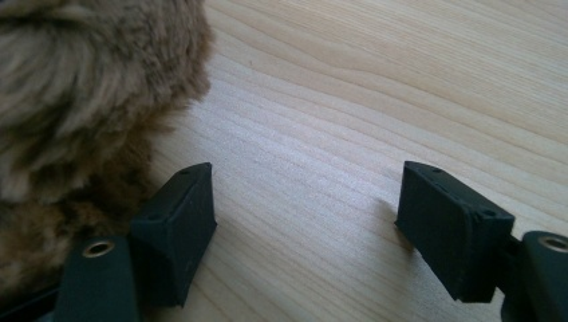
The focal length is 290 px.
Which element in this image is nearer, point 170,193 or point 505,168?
point 170,193

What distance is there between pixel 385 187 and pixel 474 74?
0.281ft

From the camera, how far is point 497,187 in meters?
0.117

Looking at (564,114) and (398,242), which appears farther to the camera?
(564,114)

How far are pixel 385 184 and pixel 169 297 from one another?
0.087 metres

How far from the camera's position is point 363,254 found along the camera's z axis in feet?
0.338

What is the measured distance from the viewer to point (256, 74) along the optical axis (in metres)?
0.146

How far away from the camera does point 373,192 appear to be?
0.115m

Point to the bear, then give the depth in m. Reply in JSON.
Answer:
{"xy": [86, 101], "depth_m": 0.050}

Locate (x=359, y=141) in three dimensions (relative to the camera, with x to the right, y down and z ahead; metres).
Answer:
(0.033, -0.008, 0.127)

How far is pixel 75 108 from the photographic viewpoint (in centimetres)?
4.9

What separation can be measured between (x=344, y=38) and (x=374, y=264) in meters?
0.120

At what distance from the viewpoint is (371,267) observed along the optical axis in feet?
0.331

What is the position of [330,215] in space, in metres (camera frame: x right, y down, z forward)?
(0.018, 0.021, 0.110)

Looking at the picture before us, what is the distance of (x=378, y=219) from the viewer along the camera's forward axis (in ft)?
0.359

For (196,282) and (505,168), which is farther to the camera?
(505,168)

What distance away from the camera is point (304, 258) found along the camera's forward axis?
0.102 m
